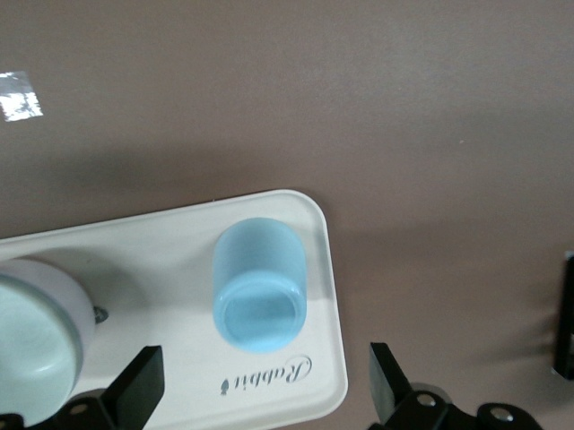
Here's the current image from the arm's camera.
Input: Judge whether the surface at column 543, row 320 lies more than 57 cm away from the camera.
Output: no
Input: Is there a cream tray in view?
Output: yes
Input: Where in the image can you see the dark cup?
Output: I can't find the dark cup in this picture.
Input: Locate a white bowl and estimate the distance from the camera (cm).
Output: column 36, row 331, 27 cm
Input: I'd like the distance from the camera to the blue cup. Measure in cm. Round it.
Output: 20 cm from the camera.
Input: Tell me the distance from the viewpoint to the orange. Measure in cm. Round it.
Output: There isn't an orange in this view.
